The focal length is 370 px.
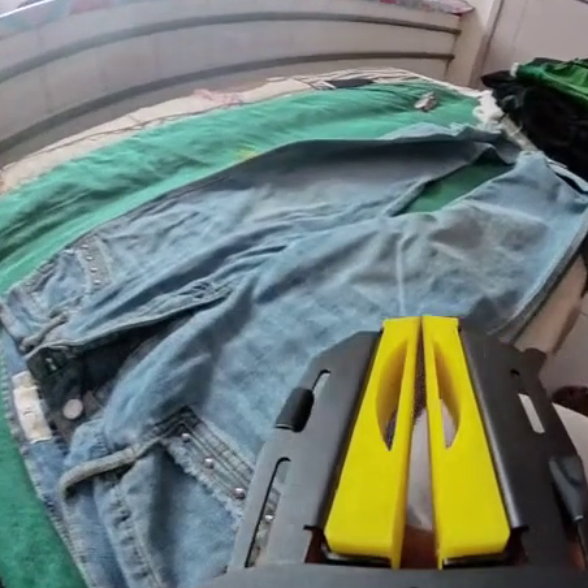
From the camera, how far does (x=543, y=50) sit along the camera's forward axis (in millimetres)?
1807

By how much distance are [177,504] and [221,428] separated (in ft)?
0.204

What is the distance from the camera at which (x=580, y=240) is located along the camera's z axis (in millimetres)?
423

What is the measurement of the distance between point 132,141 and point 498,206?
0.662 meters

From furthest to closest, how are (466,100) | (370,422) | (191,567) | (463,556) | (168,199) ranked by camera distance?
(466,100)
(168,199)
(191,567)
(370,422)
(463,556)

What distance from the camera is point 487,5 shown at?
6.369ft

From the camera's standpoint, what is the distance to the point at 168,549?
0.658 feet

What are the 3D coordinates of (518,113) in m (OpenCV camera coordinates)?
(0.515, -0.469, 0.733)

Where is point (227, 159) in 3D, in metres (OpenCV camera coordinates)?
(-0.124, -0.227, 0.626)

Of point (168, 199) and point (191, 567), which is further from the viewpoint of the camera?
point (168, 199)

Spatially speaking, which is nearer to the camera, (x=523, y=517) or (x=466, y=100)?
(x=523, y=517)

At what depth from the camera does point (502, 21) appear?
6.312 feet

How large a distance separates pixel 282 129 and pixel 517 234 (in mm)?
494

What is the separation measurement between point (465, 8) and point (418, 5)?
553 mm

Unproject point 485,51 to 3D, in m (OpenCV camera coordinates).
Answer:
(1.239, -1.851, 2.134)

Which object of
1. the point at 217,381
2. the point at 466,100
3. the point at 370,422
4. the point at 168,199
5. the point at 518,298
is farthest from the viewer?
the point at 466,100

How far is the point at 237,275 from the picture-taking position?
0.382 metres

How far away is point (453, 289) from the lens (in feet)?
1.119

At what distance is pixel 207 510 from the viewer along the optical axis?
22.0 centimetres

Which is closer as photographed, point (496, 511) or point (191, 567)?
point (496, 511)

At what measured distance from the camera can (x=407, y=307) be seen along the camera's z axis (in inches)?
12.52

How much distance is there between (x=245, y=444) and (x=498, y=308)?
0.285 metres

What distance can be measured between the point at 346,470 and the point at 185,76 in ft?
5.489
